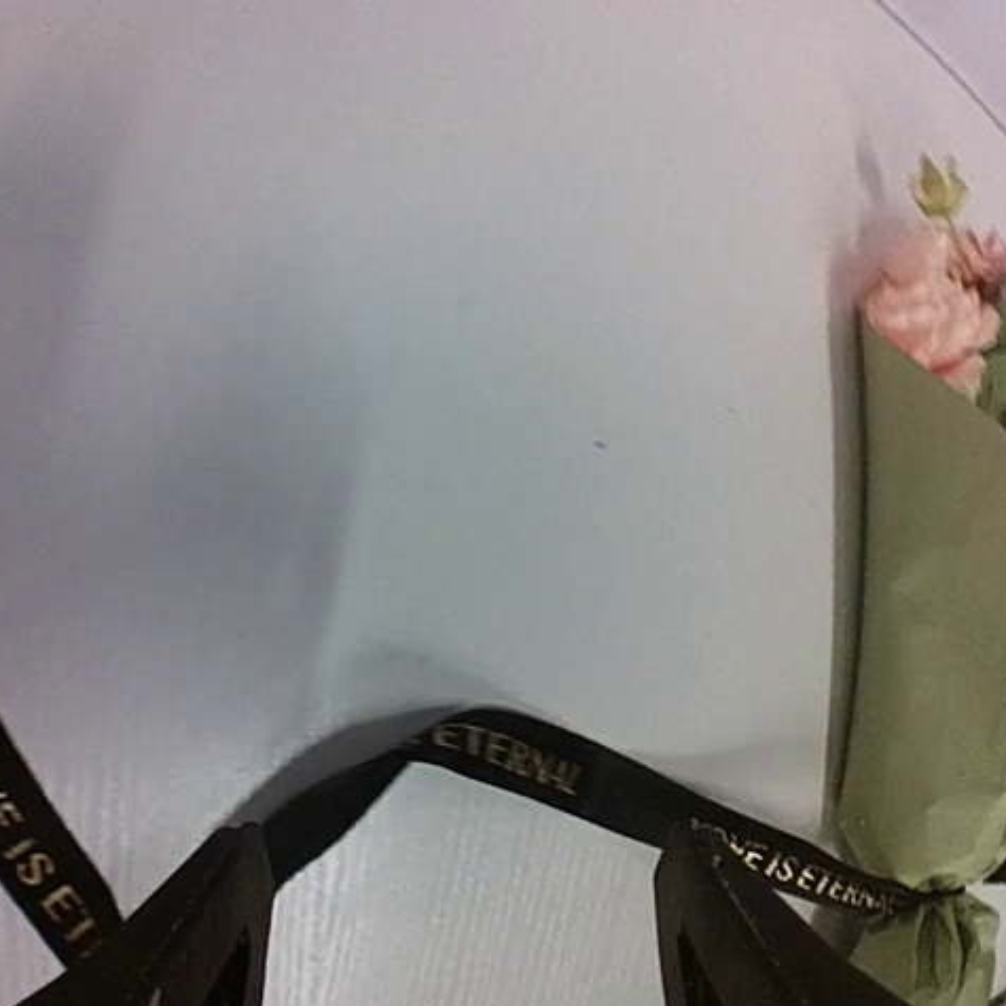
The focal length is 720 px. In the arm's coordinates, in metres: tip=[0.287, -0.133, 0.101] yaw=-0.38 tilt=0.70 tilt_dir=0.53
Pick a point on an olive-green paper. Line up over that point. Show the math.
Olive-green paper: at (979, 570)
Where the gripper would land: (303, 717)
Gap right in the image ~ 0.233 m
Gap up in the image ~ 0.035 m
Image right, in the arm's axes = (cos(yaw), sin(yaw)) = (cos(-0.38), sin(-0.38)) = (0.929, -0.371)
Image up, in the arm's axes = (-sin(yaw), cos(yaw)) = (0.371, 0.929)
Move = gap right * image right + gap up * image up = 0.233 * (0.929, -0.371) + 0.035 * (0.371, 0.929) = (0.229, -0.054) m
Target = tip + move = (0.287, -0.133) + (0.229, -0.054) = (0.516, -0.187) m
Distance to move = sqrt(0.229**2 + (-0.054)**2) = 0.235 m
Lined up before the move (within 0.02 m)? 0.235 >= 0.02, so no
